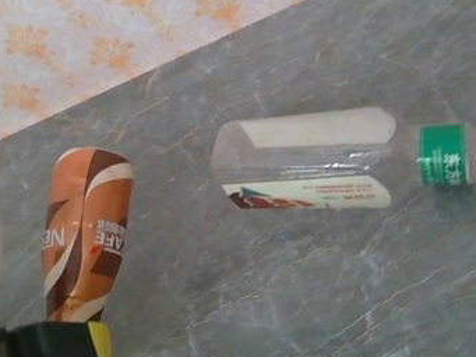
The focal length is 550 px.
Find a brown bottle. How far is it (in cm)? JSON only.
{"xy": [84, 234], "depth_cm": 36.6}
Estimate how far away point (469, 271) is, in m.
0.34
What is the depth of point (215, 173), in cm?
40.6
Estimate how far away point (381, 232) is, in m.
0.38
